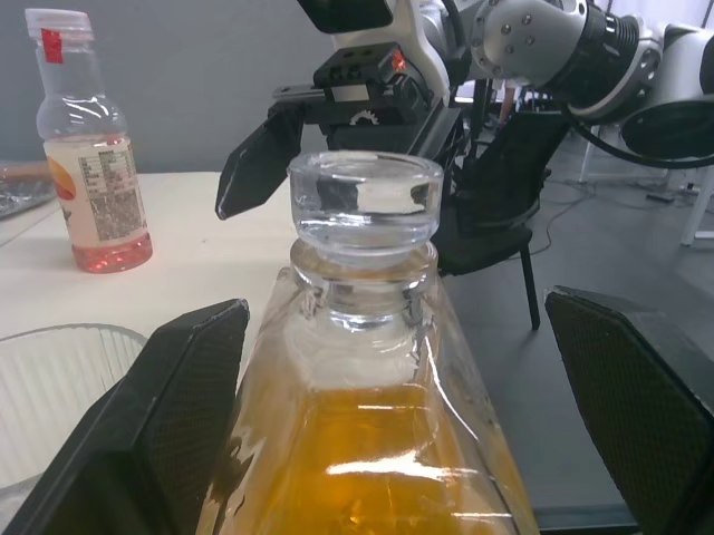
> Work out how far point [632, 482] is from the camera's viewpoint. (in m)
0.071m
> Point [431, 183] or point [558, 80]: which one is farther away from the camera?
point [558, 80]
> How far from the camera would you say point [415, 68] is? (in m)
0.209m
> What's the range from the camera to point [558, 51]? (in m)
0.264m
> Which is the more distant of point [48, 215] and point [686, 417]?
point [48, 215]
